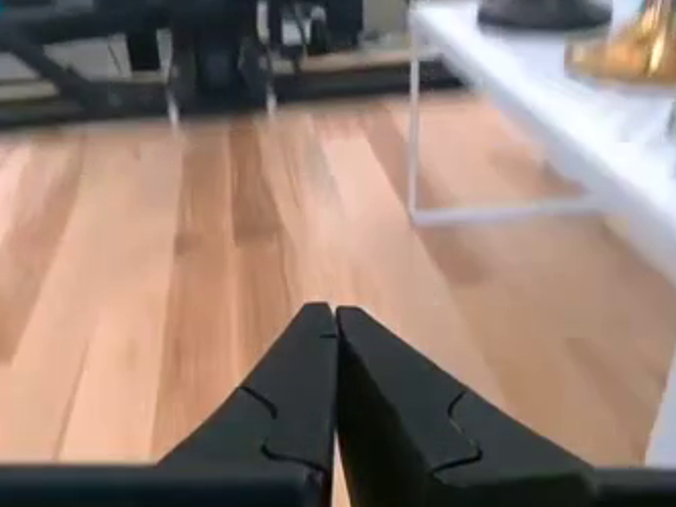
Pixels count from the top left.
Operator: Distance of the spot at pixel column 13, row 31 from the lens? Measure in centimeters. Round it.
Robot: 64 centimeters
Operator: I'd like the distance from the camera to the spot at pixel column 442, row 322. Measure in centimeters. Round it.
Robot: 39 centimeters
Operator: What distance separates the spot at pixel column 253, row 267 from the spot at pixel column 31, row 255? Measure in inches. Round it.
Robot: 7 inches
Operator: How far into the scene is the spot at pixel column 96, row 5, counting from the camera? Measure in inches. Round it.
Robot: 20 inches
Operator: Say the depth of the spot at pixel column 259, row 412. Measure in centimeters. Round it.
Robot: 7 centimeters
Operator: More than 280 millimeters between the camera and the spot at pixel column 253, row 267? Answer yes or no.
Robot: Yes
